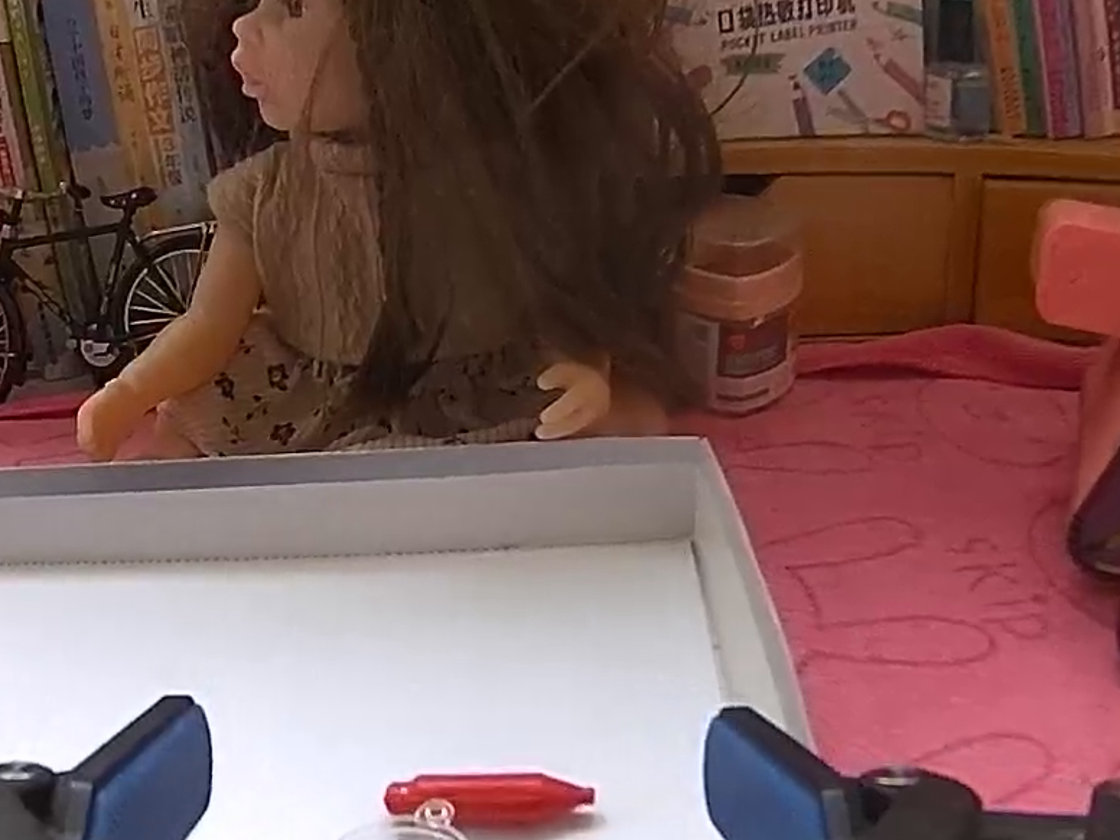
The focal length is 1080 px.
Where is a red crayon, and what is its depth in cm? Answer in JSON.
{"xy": [484, 800], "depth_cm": 22.2}
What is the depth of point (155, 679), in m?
0.281
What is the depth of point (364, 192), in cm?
35.0
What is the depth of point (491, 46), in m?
0.286
